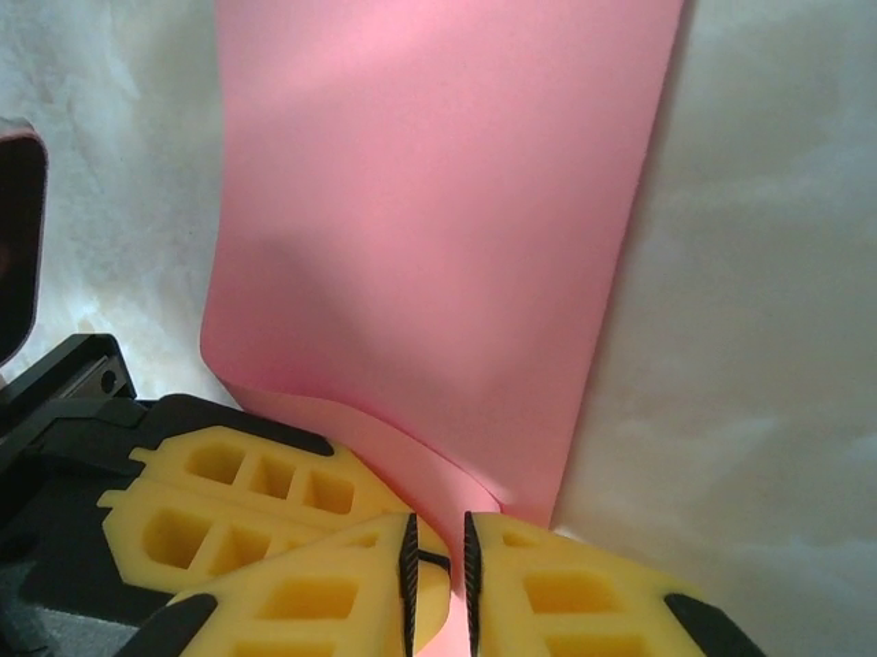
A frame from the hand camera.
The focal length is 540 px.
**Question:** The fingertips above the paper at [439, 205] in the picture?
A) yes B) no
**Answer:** B

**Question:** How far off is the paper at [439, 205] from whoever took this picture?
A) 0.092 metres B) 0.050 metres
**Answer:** A

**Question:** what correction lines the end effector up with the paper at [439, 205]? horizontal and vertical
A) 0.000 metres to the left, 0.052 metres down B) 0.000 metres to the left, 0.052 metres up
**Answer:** B

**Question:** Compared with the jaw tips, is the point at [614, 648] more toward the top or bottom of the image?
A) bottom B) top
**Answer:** A

